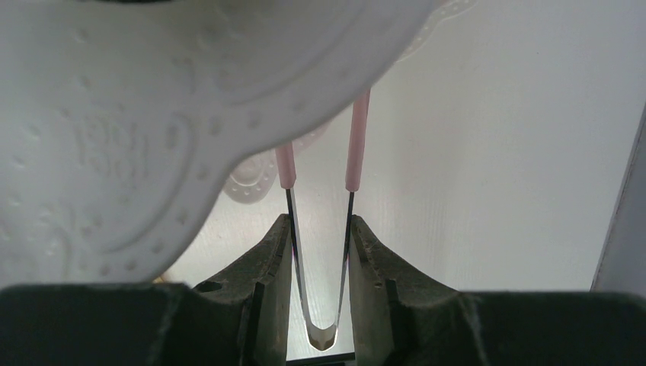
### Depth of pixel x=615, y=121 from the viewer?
32.2 cm

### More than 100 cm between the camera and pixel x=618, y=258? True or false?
false

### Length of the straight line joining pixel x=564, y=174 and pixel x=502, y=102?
11.6 cm

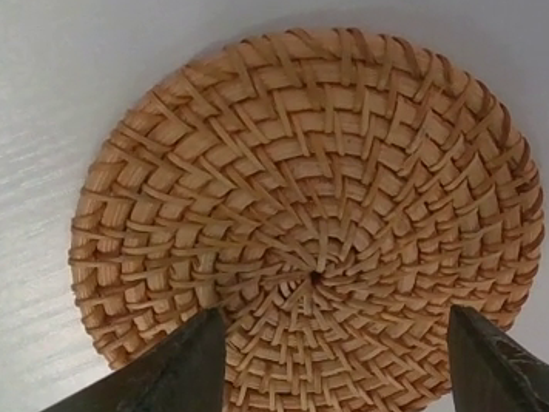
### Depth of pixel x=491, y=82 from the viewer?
13.9 cm

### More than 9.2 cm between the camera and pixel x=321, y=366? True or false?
true

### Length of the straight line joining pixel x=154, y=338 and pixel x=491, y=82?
9.3 cm

